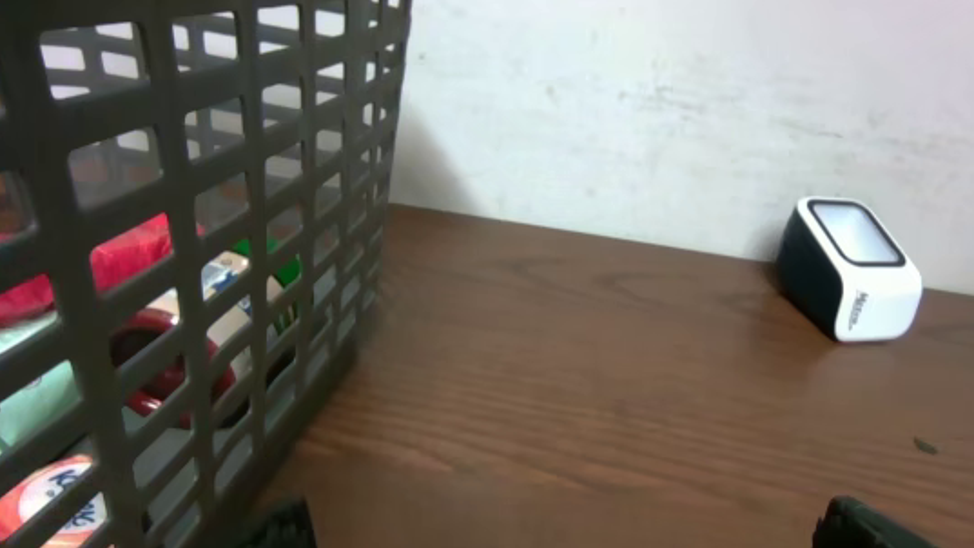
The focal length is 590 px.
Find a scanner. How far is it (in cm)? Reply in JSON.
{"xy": [853, 267], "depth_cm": 48.3}
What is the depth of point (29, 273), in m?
0.114
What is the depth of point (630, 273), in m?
0.556
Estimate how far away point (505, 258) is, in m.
0.543
